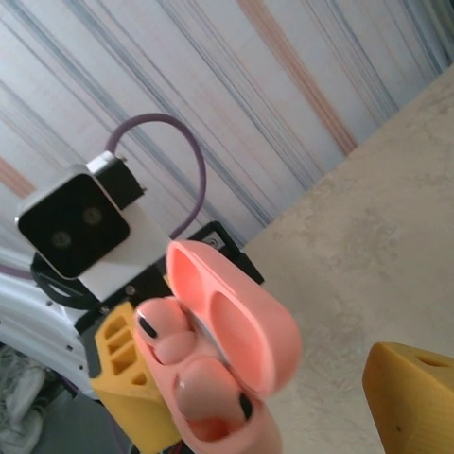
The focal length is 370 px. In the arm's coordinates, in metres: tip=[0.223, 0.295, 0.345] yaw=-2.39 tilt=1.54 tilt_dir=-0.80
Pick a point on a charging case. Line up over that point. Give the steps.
Charging case: pixel (246, 330)
Spot straight below the gripper: (182, 363)
Offset right in the picture: about 0.019 m
Offset up in the picture: about -0.001 m
Picture right, in the arm's axes = (cos(yaw), sin(yaw)) = (cos(-2.39), sin(-2.39)) = (-0.731, -0.683)
Picture up, in the arm's axes = (-sin(yaw), cos(yaw)) = (0.683, -0.731)
Move = offset right * picture right + offset up * picture up = 0.019 * (-0.731, -0.683) + (-0.001) * (0.683, -0.731) = (-0.015, -0.012) m
New position = tip + move = (0.223, 0.295) + (-0.015, -0.012) = (0.208, 0.283) m
Length of the move = sqrt((-0.015)^2 + (-0.012)^2) = 0.019 m
Lined up to begin with (within 0.02 m)? 0.019 < 0.02, so yes
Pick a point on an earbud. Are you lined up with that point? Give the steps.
Earbud: pixel (208, 392)
Spot straight below the gripper: (182, 363)
Offset right in the picture: about 0.005 m
Offset up in the picture: about -0.008 m
Picture right, in the arm's axes = (cos(yaw), sin(yaw)) = (cos(-2.39), sin(-2.39)) = (-0.731, -0.683)
Picture up, in the arm's axes = (-sin(yaw), cos(yaw)) = (0.683, -0.731)
Move = offset right * picture right + offset up * picture up = 0.005 * (-0.731, -0.683) + (-0.008) * (0.683, -0.731) = (-0.009, 0.002) m
New position = tip + move = (0.223, 0.295) + (-0.009, 0.002) = (0.214, 0.297) m
Length of the move = sqrt((-0.009)^2 + 0.002^2) = 0.009 m
Lined up (within 0.02 m)? 0.009 < 0.02, so yes
